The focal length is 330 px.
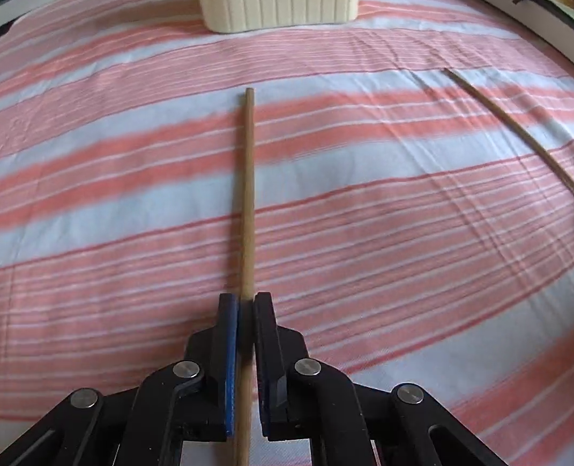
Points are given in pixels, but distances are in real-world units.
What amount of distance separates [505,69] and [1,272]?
0.44 m

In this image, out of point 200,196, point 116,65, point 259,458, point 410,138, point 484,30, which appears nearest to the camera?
point 259,458

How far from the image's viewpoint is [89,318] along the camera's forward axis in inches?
4.62

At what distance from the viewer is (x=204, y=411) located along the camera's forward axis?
6.5cm

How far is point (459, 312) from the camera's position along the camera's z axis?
0.406 ft

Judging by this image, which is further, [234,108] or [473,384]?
[234,108]

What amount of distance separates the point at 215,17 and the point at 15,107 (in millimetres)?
204

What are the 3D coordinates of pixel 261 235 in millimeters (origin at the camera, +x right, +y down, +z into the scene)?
(-11, 1, 144)

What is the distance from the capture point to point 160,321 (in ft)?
0.39

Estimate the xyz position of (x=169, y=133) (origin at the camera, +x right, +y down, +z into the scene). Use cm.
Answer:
(-6.9, -5.9, 18.1)

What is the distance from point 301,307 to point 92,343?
0.09 m

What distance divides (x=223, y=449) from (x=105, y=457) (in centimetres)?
5.1

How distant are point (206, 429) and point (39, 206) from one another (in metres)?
0.16

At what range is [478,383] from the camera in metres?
0.11

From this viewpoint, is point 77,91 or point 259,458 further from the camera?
point 77,91

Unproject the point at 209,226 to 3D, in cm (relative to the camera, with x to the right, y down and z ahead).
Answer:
(-3.5, -0.3, 14.5)

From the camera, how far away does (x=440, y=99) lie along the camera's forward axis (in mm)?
209

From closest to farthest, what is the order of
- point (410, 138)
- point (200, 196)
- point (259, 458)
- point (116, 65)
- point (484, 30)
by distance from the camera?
point (259, 458)
point (200, 196)
point (410, 138)
point (116, 65)
point (484, 30)

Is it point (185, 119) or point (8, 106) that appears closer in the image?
point (185, 119)

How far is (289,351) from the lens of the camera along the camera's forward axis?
87 mm

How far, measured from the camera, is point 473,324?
0.12 meters

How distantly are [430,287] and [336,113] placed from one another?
117 mm

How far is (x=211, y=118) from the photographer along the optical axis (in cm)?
18.8
